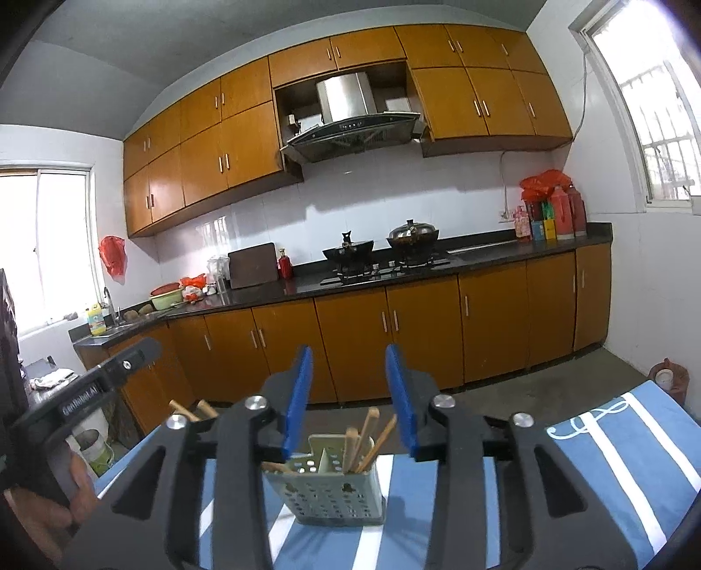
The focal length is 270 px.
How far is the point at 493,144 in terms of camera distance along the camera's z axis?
4.791ft

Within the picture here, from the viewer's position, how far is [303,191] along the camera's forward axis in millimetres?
1865

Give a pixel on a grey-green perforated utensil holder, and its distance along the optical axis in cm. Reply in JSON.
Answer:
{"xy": [324, 491], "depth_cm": 24.4}

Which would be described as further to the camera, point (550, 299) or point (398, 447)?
point (550, 299)

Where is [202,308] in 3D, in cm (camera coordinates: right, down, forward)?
(-94.3, 14.7, 153.9)

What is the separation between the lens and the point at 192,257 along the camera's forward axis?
2.092m

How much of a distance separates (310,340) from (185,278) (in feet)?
4.441

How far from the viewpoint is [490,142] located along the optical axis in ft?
4.651

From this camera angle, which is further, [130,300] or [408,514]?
[130,300]

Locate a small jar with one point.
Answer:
(666,377)

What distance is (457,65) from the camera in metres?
1.200

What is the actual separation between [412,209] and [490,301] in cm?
84.4

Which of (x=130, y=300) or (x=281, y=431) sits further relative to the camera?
(x=130, y=300)

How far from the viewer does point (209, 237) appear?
203.8 cm

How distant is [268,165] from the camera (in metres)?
1.487

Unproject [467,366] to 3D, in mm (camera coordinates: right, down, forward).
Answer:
(669, 454, 1374)

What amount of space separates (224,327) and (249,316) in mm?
209

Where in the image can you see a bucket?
(97,447)

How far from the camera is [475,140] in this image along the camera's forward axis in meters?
1.379

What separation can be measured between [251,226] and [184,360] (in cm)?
113.2
